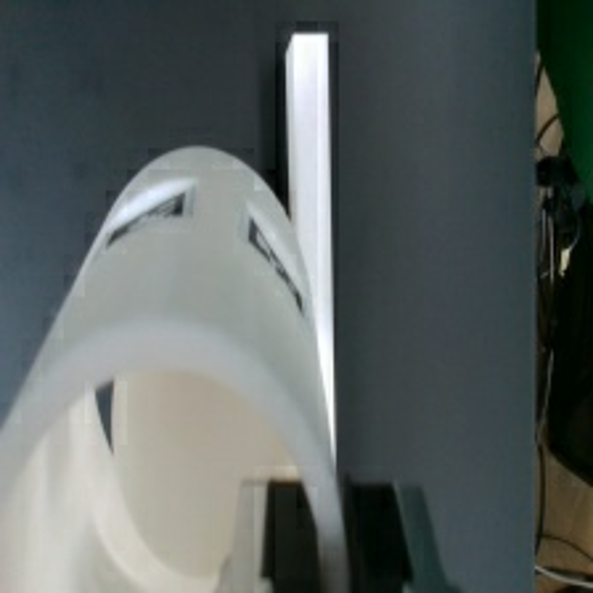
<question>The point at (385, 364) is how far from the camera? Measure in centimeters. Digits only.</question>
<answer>29.0</answer>
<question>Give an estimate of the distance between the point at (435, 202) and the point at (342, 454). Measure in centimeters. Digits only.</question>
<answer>11.7</answer>
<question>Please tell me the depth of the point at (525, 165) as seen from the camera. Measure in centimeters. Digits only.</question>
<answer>30.3</answer>
